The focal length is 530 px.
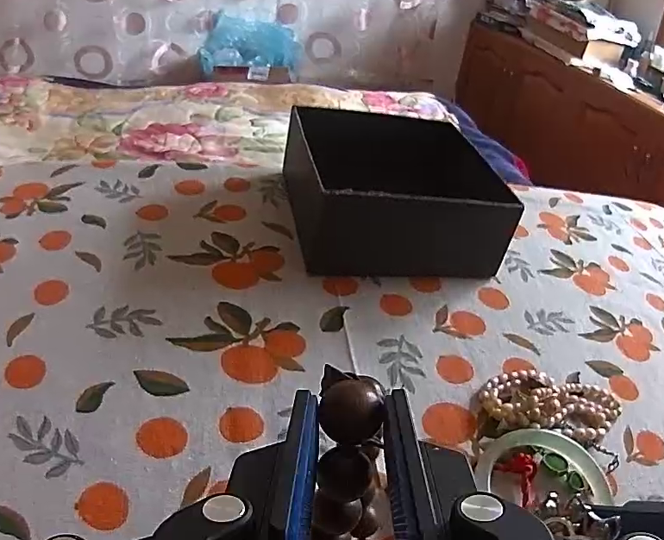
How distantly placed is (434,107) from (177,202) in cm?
131.8

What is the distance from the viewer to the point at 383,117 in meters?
0.385

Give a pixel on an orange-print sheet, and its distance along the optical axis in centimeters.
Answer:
(78, 343), 23.6 centimeters

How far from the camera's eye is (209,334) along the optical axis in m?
0.259

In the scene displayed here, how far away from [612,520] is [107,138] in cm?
117.0

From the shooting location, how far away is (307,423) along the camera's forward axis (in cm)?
11.0

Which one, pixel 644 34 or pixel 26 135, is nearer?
pixel 26 135

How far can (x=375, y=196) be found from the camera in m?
0.280

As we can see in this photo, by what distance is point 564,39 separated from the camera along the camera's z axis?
1674mm

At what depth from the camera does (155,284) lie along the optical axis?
0.280 meters

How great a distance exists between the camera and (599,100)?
1545 millimetres

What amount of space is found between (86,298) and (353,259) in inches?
5.93

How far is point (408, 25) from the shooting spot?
6.819 ft

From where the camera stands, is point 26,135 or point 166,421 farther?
point 26,135

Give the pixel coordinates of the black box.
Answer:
(404, 215)

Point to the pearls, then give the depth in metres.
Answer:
(551, 398), 0.240 metres

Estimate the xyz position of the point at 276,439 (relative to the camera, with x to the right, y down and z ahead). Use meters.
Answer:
(-0.024, 0.071, 0.216)

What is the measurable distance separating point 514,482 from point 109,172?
1.097 ft

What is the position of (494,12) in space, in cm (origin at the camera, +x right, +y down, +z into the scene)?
(71.5, -115.1, 209.1)

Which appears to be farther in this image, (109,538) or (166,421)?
(166,421)
